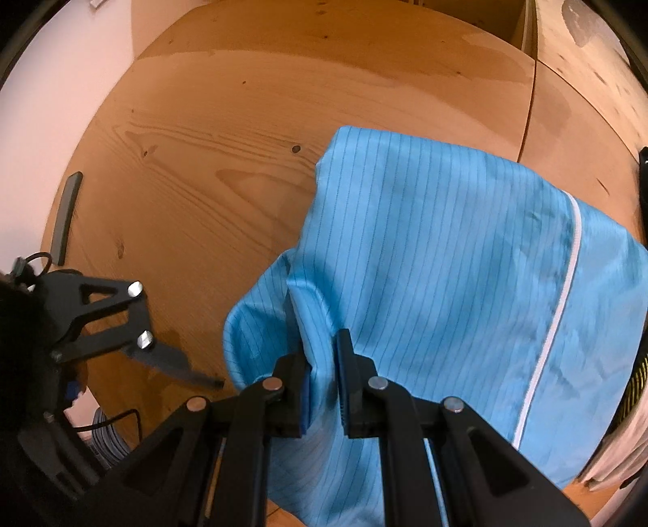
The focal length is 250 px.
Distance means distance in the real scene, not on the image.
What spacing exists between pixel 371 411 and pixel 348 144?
0.405ft

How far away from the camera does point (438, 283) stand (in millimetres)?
120

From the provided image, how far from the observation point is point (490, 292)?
117 mm

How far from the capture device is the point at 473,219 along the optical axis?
4.69 inches

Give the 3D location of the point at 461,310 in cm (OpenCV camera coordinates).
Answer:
(7.6, 2.2, 12.0)

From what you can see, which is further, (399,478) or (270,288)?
(270,288)

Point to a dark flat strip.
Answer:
[67, 215]

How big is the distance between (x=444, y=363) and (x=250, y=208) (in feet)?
0.50

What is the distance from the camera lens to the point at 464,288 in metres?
0.12

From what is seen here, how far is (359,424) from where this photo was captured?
0.219ft

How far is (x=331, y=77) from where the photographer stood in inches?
6.13

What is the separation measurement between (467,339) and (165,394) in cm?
23.2

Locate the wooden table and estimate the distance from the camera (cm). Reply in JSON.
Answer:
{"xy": [202, 161], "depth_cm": 17.1}

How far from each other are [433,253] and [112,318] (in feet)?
0.93

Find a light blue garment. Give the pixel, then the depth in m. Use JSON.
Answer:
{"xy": [437, 259], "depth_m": 0.120}

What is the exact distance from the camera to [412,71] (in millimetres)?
143

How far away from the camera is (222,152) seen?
16.8 centimetres

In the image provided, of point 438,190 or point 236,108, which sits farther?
point 236,108

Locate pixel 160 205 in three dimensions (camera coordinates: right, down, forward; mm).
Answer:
(-138, -54, 178)

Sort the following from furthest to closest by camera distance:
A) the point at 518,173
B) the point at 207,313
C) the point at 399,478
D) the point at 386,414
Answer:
1. the point at 207,313
2. the point at 518,173
3. the point at 386,414
4. the point at 399,478

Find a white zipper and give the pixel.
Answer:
(559,309)
